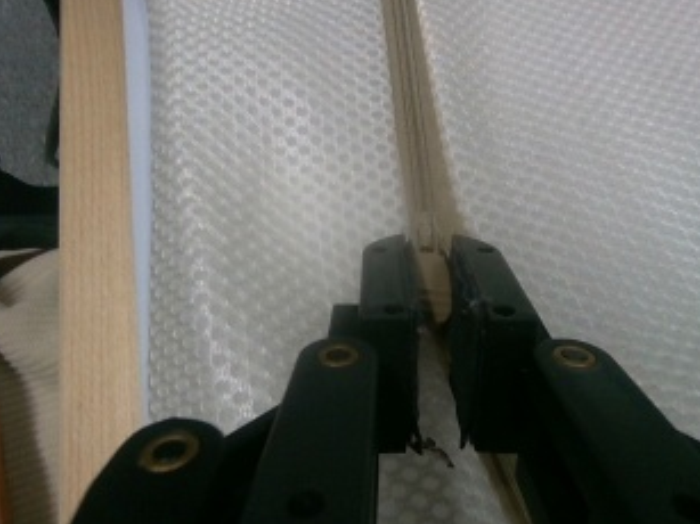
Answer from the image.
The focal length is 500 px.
zipper slider pixel = [432, 249]
